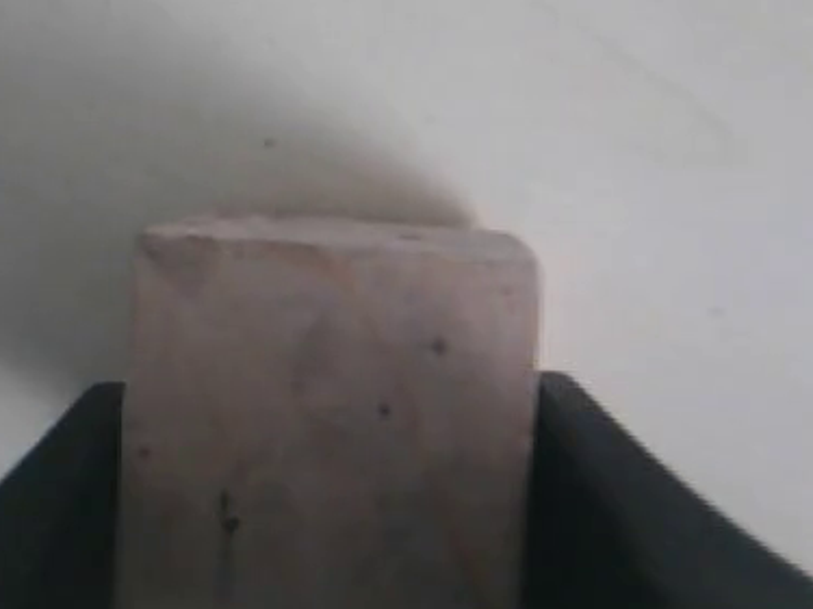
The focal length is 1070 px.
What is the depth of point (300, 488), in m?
0.098
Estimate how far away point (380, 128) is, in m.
0.145
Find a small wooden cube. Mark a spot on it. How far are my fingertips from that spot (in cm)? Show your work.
Where the fingertips would meet: pixel (326, 462), depth ~ 12.0 cm
Small wooden cube: pixel (332, 393), depth ~ 9.7 cm
Forward = object depth - fingertip depth = 9.7 - 12.0 = -2.3 cm
Right of the fingertips ~ 0.0 cm
Down from the fingertips ~ -1.3 cm
Distance = sqrt(forward**2 + right**2 + down**2) = sqrt((-2.3)**2 + 0.0**2 + (-1.3)**2) = 2.6 cm
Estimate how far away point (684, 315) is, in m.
0.141
